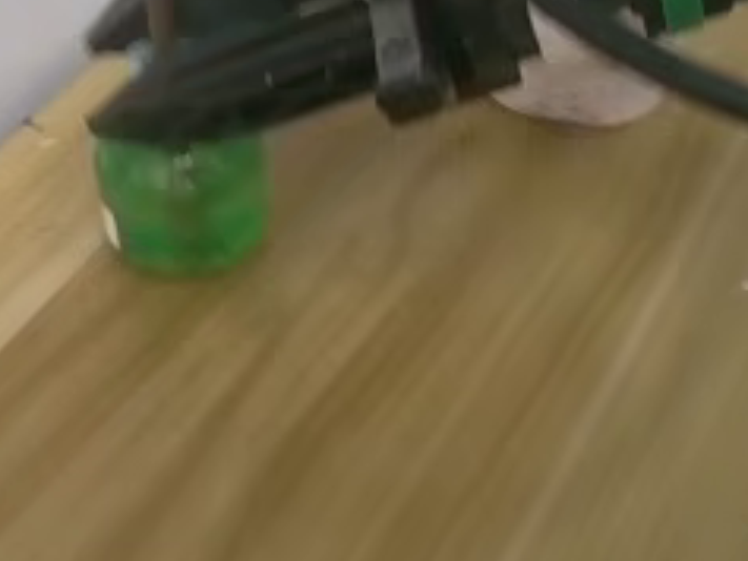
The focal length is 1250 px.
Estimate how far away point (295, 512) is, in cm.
27.0
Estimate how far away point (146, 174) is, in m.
0.300
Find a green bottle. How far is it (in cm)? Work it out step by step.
Location: (181, 209)
Endpoints: (106, 209), (267, 205)
Size in the image = sqrt((267 - 106)**2 + (209 - 205)**2) = 161 px
Physical size ~ 4.0 cm
Depth = focal length * physical size / size in the image = 1250 * 4.0 / 161 = 31.1 cm
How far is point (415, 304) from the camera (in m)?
0.308
